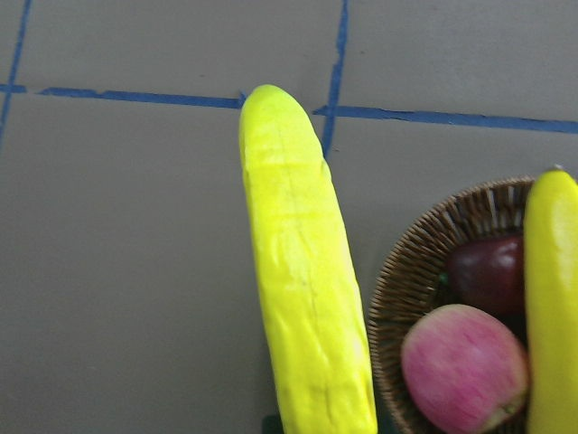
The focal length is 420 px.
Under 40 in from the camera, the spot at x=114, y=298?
Yes
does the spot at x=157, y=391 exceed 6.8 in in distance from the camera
Yes
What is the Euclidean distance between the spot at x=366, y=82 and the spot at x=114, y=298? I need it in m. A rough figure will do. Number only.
0.35
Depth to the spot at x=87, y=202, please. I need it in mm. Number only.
483
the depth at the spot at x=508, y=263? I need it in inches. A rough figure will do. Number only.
11
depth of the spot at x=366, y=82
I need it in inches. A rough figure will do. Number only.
16
